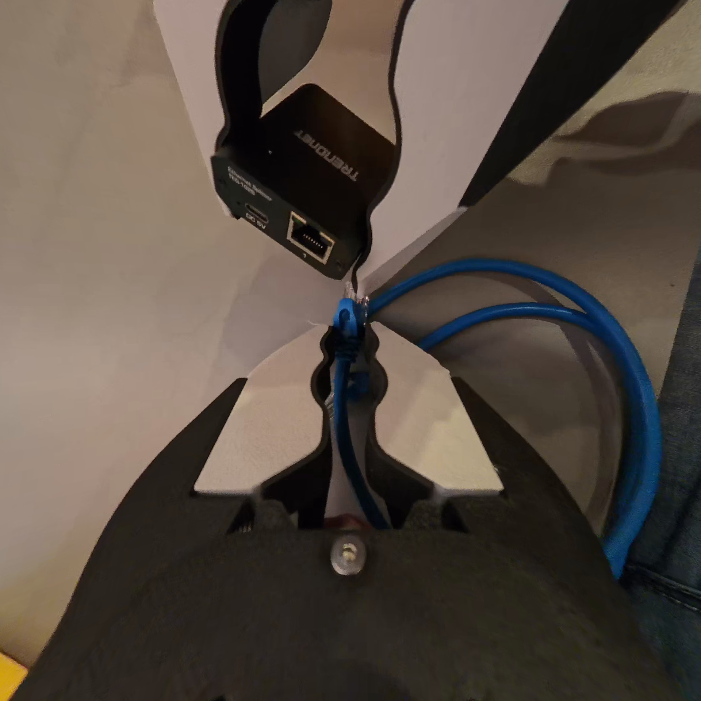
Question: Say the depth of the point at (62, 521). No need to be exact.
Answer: 6 in

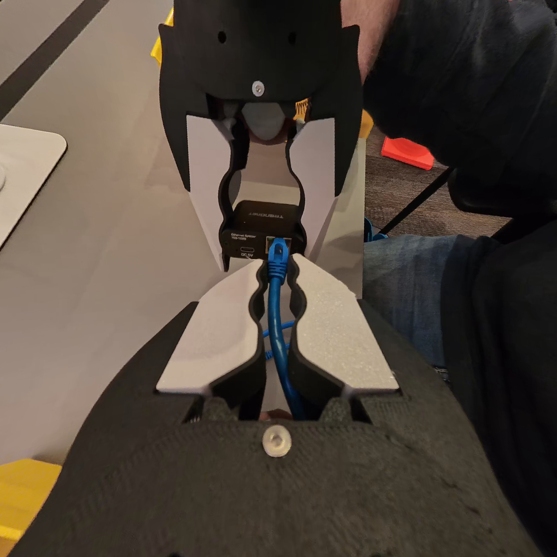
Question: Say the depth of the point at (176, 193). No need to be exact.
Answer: 13 in

